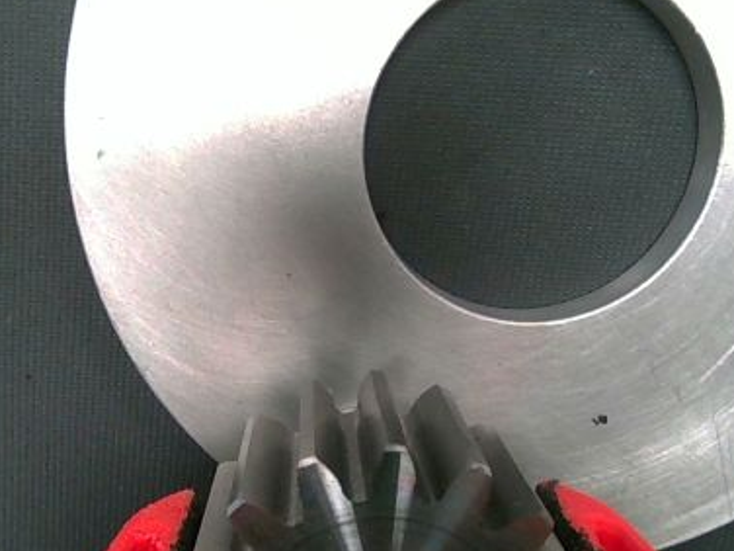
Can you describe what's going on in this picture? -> A flat, silvery metal disc with a large round hole lies on a dark textured surface. Ridged metallic gripper parts reach in from the bottom edge, with a bit of red on either side.
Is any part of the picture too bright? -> Yes, the upper left is washed out.
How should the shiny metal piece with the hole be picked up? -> Grip it firmly by its rim or the edge of the hole, since its smooth face could be slippery.
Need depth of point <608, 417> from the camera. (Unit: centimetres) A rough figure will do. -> Approximately 11cm.
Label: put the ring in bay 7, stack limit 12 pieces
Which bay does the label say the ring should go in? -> The label says it should go in bay 7.
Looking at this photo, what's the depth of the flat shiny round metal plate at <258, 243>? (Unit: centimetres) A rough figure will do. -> Approximately 11cm.
